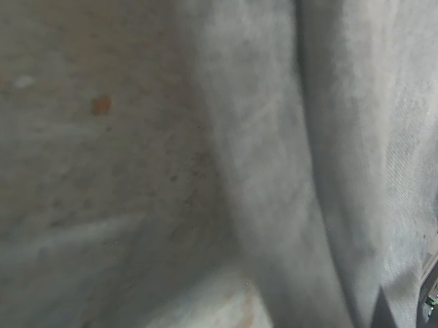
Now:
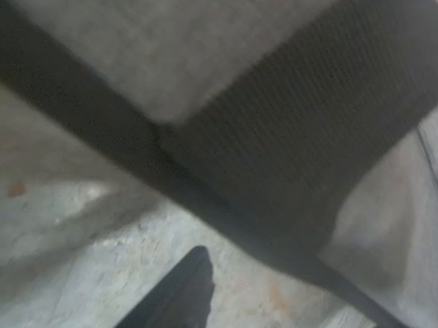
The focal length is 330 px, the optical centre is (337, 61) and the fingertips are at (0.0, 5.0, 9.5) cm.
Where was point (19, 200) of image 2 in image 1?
[103, 121]
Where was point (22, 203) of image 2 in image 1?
[106, 125]
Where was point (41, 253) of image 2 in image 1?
[117, 196]
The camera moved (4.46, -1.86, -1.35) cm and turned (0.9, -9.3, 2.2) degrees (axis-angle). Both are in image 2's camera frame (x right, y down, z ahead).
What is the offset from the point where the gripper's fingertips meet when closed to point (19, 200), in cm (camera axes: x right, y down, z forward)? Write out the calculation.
In image 1: (103, 121)
Lens distortion: small
Corrected for the turn = (103, 121) rotated by (-0.9, 9.3, -2.2) degrees = (177, 128)
Shift in x = 177 - 19 = 158 px
Pixels from centre = 177 - 337 = -160 px
Depth = (focal length * move right - pixels from centre * move ahead) / shift = (330 * 4.46 - (-160) * (-1.35)) / 158 = (1471.8 - 216) / 158 = 1255.8 / 158 = 7.9 cm
Right of the camera ≈ -7.6 cm
Down from the camera ≈ 3.1 cm
From the fingertips = (right, down, depth) - fingertips = (-7.6, 3.1, 7.9) - (0.0, 5.0, 9.5) = (-7.6, -1.9, -1.6) cm
Would closing now pinch that exact spot? no
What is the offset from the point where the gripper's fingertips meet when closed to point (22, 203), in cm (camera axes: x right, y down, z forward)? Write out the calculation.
In image 1: (106, 125)
Lens distortion: small
Corrected for the turn = (106, 125) rotated by (-0.9, 9.3, -2.2) degrees = (180, 131)
Shift in x = 180 - 22 = 158 px
Pixels from centre = 180 - 337 = -157 px
Depth = (focal length * move right - pixels from centre * move ahead) / shift = (330 * 4.46 - (-157) * (-1.35)) / 158 = (1471.8 - 211.95) / 158 = 1259.85 / 158 = 8.0 cm
Right of the camera ≈ -7.6 cm
Down from the camera ≈ 3.2 cm
From the fingertips = (right, down, depth) - fingertips = (-7.6, 3.2, 8.0) - (0.0, 5.0, 9.5) = (-7.6, -1.8, -1.5) cm
Would closing now pinch that exact spot? no
